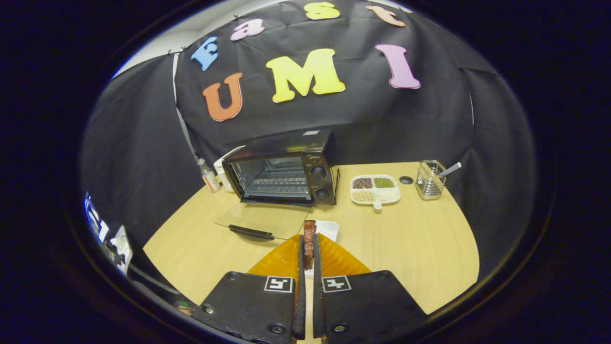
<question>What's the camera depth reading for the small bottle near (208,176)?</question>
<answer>Its depth is about 598 mm.</answer>
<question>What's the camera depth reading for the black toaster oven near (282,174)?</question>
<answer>Its depth is about 586 mm.</answer>
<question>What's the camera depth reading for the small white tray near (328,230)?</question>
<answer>Its depth is about 319 mm.</answer>
